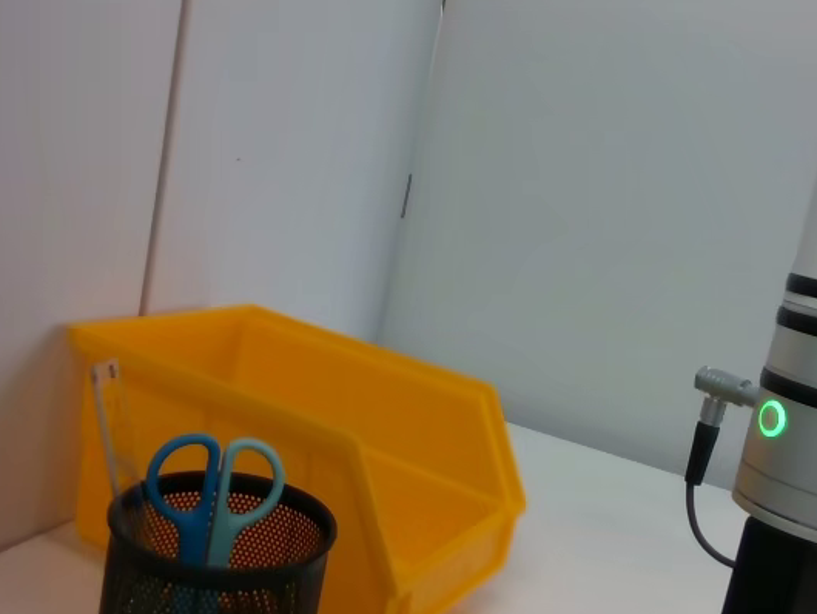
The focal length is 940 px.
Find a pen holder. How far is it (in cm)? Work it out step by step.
Position in the image: (216, 605)
Endpoints: (104, 579), (322, 581)
Span in pixels = sqrt((322 - 104)^2 + (581 - 579)^2) = 218 px
Actual span ≈ 7.6 cm
Distance = focal length * actual span / span in pixels = 940 * 7.6 / 218 = 32.8 cm
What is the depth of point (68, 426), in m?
0.521
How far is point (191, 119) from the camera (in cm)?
55.6
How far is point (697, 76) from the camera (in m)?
0.816
